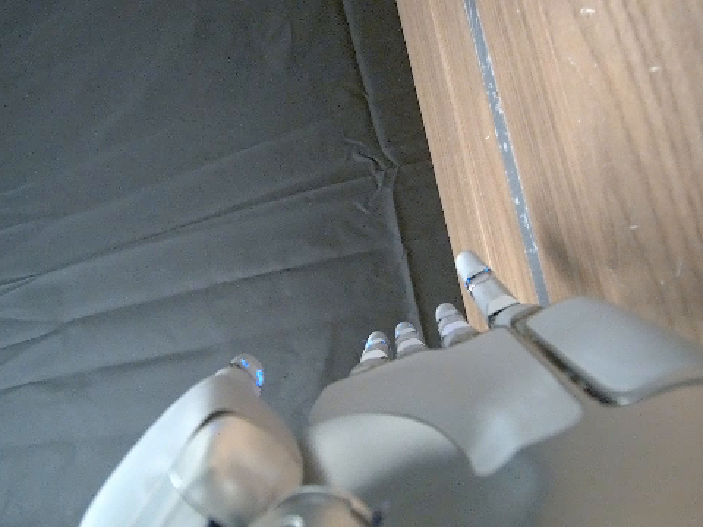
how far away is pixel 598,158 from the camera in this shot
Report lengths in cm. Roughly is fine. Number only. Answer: 14
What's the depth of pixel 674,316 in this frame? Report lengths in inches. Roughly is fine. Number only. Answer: 5
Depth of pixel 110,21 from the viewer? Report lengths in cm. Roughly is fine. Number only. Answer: 62
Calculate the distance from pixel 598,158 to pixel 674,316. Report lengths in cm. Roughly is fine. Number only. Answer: 7
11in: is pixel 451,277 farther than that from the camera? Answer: yes
